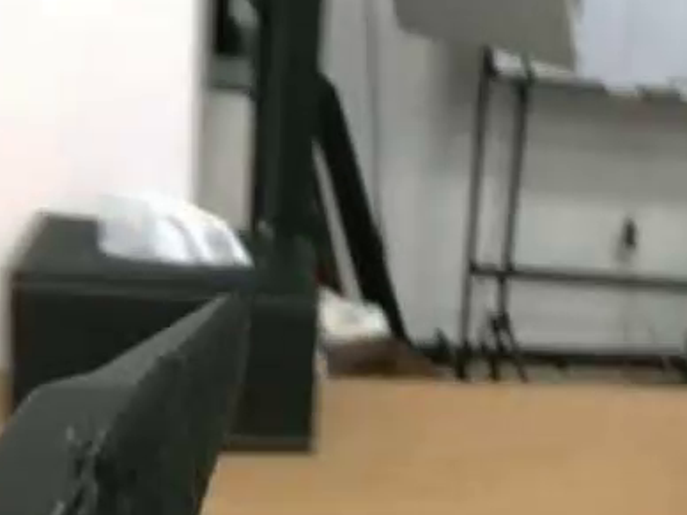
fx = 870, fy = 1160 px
**Question:** Could you estimate how far the surface at (553, 229) is from the camera (centimetres)? No need to be exact.
**Answer:** roughly 307cm

**Question:** What distance is there between the surface at (154, 457) and the surface at (268, 82) (centimetres)? No need to be exact.
**Answer:** roughly 78cm

**Question:** The surface at (199, 429) is how far from the camera (centimetres)? No need to be exact.
**Answer:** roughly 12cm

**Question:** I'm trying to figure out how much farther back the surface at (447, 312) is than the surface at (71, 271). Any idea (centimetres)? No need to be exact.
**Answer:** roughly 253cm

**Question:** Which is further into the scene, the surface at (154, 457) or the surface at (268, 82)?
**Answer:** the surface at (268, 82)

**Question:** What depth does the camera see the surface at (96, 291) at (centimetres)? No need to be exact.
**Answer:** roughly 59cm

